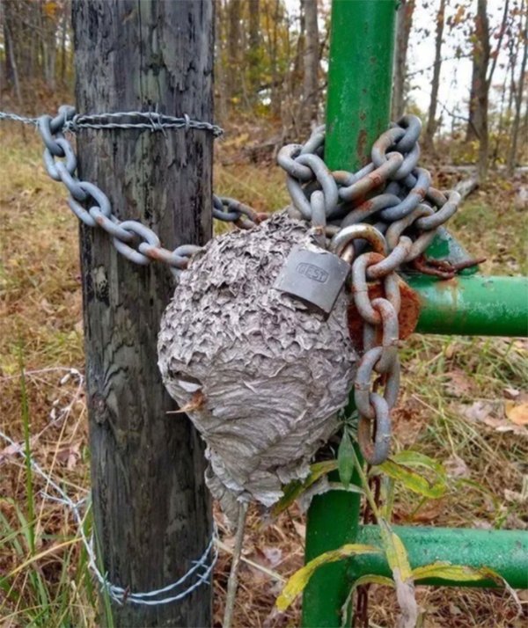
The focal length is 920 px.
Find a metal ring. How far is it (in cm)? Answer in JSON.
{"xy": [381, 432], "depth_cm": 68.8}
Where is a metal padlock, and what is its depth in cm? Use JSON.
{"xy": [313, 277], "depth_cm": 72.1}
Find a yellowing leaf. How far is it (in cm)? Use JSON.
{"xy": [313, 566], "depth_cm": 78.9}
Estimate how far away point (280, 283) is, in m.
0.729
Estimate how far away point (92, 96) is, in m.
0.828
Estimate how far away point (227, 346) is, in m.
0.731
